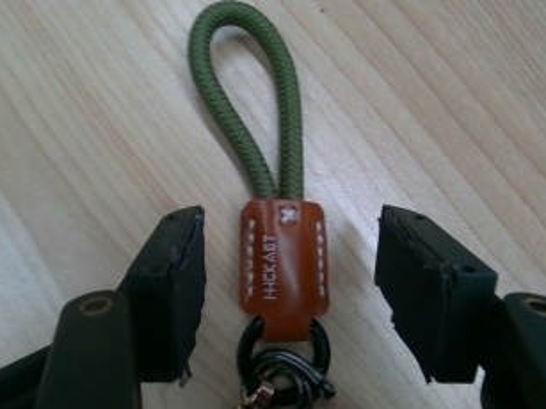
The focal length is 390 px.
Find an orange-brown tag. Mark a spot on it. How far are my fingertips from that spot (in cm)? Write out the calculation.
Where the fingertips would meet: pixel (289, 235), depth ≈ 11.2 cm
Orange-brown tag: pixel (283, 242), depth ≈ 10.8 cm
Ahead = object depth - fingertip depth = 10.8 - 11.2 = -0.4 cm
Right of the fingertips ≈ -0.2 cm
Down from the fingertips ≈ 0.2 cm
Distance = √(ahead² + right² + down²) = √((-0.4)² + (-0.2)² + 0.2²) = 0.5 cm
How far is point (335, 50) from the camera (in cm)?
12.9
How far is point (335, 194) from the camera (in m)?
0.12
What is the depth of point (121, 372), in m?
0.05
